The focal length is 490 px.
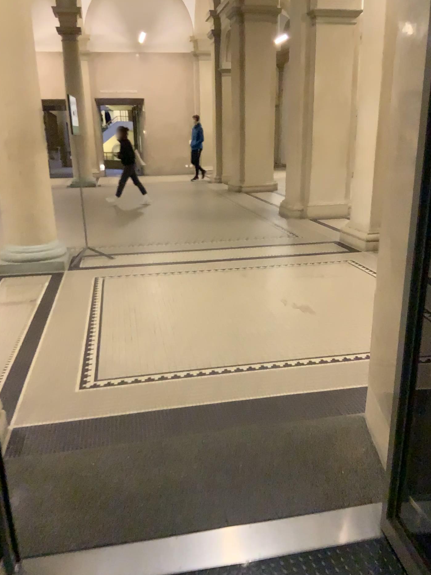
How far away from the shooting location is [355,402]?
2709mm

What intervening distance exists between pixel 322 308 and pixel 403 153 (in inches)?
91.2

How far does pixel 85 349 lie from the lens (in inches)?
134

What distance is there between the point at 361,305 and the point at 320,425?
71.8 inches

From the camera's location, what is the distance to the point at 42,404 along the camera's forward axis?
2.68 meters

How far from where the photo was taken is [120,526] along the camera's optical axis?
6.11ft

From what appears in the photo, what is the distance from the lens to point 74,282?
4.94 m

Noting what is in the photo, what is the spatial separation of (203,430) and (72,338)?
1.52m

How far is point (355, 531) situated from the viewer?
1823 millimetres

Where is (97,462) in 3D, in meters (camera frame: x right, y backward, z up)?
(-0.53, -2.23, -0.79)

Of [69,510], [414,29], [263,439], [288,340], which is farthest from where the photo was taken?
[288,340]

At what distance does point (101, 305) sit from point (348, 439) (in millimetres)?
2567

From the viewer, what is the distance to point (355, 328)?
370 centimetres

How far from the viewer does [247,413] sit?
103 inches

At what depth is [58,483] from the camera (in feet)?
6.84

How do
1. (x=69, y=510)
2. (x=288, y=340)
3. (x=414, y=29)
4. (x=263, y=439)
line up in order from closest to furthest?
(x=414, y=29) < (x=69, y=510) < (x=263, y=439) < (x=288, y=340)

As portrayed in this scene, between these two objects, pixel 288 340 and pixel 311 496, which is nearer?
pixel 311 496

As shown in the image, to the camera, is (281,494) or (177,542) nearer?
(177,542)

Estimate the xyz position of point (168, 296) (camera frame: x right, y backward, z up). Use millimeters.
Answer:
(-428, -4506, -84)

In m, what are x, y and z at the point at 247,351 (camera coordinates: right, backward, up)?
(0.21, -3.35, -0.44)

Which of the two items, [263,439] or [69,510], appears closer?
[69,510]

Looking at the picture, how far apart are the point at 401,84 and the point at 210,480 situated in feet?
5.80

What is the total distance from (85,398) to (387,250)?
179 centimetres
